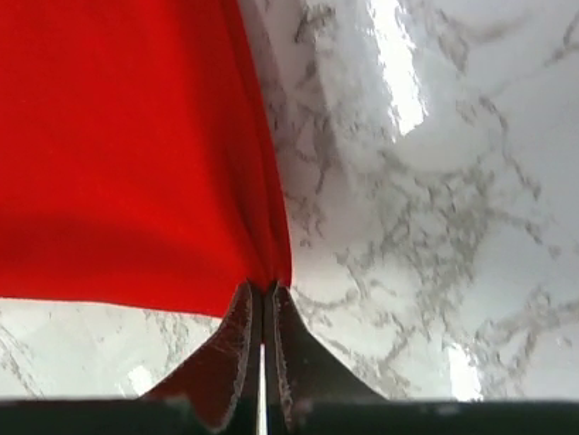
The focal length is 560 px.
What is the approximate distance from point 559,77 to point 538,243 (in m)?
0.039

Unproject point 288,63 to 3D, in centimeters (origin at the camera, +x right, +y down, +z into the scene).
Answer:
(0.0, -4.0, 14.3)

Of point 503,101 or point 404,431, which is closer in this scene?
point 404,431

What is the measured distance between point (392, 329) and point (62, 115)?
0.401 ft

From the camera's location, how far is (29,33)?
0.539 ft

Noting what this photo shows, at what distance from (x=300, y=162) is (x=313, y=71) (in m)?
0.026

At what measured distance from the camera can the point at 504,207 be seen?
13.2 centimetres

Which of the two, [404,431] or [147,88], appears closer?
[404,431]

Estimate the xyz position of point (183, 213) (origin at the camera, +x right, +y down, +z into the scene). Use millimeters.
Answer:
(-31, -1, 159)

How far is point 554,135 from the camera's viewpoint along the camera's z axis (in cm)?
12.0

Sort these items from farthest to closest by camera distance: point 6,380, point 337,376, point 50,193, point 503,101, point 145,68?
point 6,380 → point 50,193 → point 145,68 → point 503,101 → point 337,376

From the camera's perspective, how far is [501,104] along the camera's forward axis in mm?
122

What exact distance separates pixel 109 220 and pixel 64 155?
1.04 inches

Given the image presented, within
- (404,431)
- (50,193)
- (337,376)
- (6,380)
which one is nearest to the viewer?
(404,431)

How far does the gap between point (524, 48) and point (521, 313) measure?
6.7 cm

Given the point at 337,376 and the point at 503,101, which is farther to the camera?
the point at 503,101

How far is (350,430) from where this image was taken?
0.108ft

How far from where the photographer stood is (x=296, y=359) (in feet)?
0.306

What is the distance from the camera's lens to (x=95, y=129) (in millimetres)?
168

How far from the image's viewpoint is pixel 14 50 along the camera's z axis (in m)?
0.171

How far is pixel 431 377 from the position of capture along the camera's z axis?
168 millimetres

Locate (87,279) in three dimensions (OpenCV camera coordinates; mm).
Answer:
(-74, 23, 201)

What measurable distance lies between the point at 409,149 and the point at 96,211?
0.105 metres
